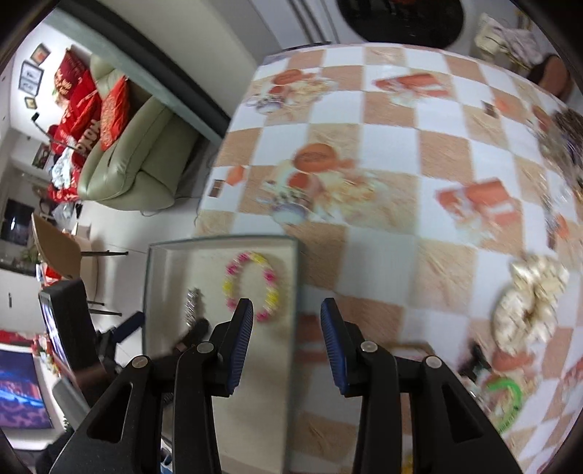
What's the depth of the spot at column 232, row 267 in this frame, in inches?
Close to 9.5 inches.
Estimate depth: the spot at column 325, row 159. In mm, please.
I'd say 232 millimetres.
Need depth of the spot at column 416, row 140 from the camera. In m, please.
Maybe 0.194 metres.
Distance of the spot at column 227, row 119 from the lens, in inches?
That's 35.1 inches.
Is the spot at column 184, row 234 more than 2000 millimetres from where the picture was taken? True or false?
false
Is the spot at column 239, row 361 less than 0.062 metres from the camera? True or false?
false
